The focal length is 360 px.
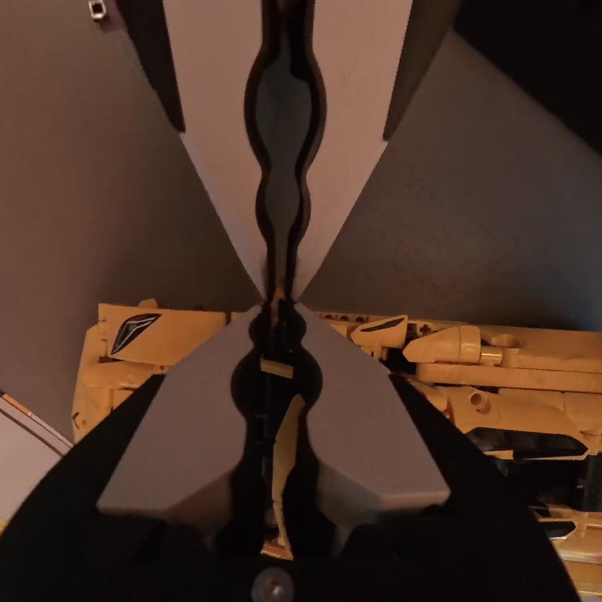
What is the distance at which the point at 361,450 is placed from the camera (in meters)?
0.072

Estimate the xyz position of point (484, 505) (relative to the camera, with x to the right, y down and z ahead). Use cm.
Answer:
(3.2, 3.7, 6.3)

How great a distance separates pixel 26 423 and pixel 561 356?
277 mm

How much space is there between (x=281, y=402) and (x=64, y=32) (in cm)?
22.2

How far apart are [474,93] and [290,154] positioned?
93 millimetres

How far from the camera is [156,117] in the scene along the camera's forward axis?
19.9 centimetres

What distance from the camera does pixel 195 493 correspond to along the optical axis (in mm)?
61

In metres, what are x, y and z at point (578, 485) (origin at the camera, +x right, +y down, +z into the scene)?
(0.109, 0.074, 0.143)

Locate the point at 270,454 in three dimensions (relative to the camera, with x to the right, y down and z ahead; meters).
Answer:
(-0.014, 0.066, 0.147)

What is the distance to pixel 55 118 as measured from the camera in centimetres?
20.0

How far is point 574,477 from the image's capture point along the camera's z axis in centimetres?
14.5

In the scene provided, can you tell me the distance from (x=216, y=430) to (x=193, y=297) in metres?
0.133

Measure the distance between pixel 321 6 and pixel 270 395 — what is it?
0.123 m

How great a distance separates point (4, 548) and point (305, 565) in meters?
0.048

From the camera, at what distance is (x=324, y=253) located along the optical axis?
5.31 inches

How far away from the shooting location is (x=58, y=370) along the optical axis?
0.201 meters

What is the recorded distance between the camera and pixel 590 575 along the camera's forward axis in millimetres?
146

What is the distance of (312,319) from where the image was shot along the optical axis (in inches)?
4.69
